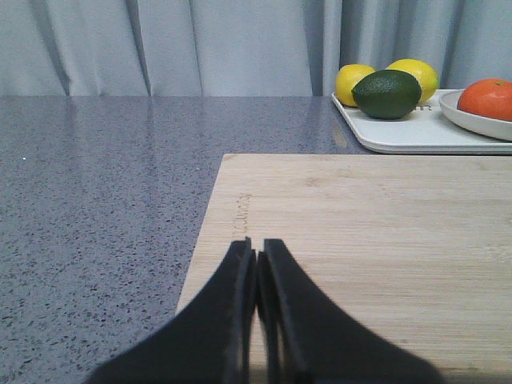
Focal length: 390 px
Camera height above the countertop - 154 millimeters
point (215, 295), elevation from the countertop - 94 millimeters
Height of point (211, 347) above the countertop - 101 millimeters
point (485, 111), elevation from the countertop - 33 millimeters
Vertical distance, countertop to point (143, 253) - 0 millimeters
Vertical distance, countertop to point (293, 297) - 95 millimeters
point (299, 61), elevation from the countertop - 58 millimeters
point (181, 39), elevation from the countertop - 94 millimeters
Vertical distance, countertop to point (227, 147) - 0 millimeters
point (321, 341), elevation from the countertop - 100 millimeters
